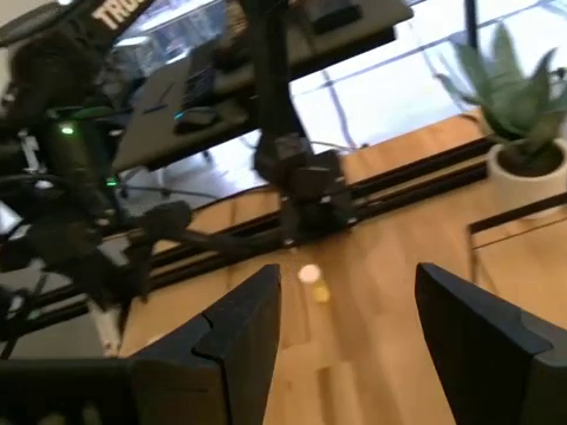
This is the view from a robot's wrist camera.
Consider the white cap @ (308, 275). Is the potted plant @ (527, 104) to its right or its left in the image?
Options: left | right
right
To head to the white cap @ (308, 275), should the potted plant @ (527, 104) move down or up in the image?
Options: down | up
down
